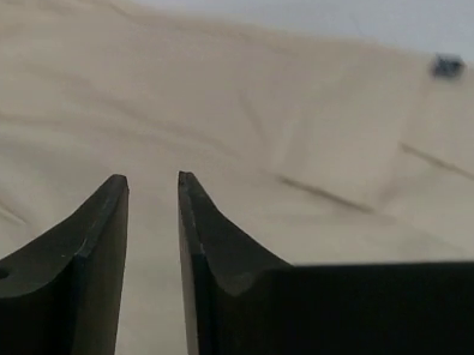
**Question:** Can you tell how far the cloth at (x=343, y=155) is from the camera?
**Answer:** 30.7 cm

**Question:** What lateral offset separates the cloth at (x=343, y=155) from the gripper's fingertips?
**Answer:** right by 11.9 cm

